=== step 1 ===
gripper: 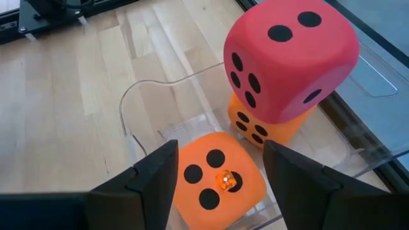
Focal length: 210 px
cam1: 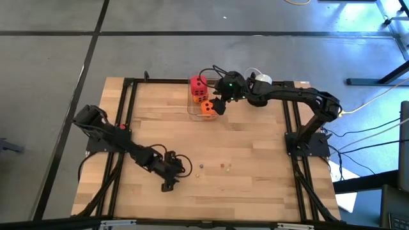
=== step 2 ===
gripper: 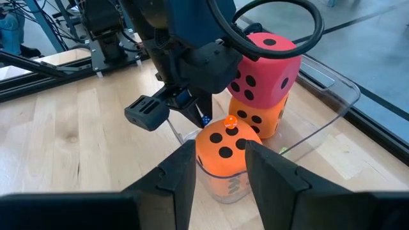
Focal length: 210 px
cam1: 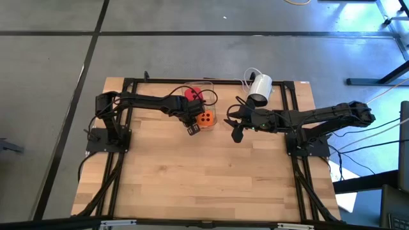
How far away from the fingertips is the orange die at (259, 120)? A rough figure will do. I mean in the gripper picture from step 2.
23 centimeters.
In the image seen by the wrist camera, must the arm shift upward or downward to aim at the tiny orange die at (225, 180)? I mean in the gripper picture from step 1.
It's down.
